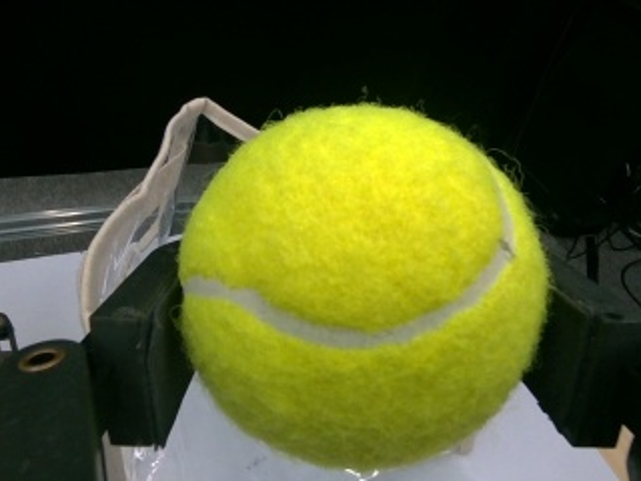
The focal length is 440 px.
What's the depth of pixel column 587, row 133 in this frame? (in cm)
133.3 cm
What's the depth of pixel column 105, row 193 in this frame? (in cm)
129.2 cm
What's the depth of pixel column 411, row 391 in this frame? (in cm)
5.9 cm
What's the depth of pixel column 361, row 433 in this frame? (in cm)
6.1 cm
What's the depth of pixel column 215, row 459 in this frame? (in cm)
30.7 cm
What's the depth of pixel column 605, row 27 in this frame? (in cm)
114.4 cm
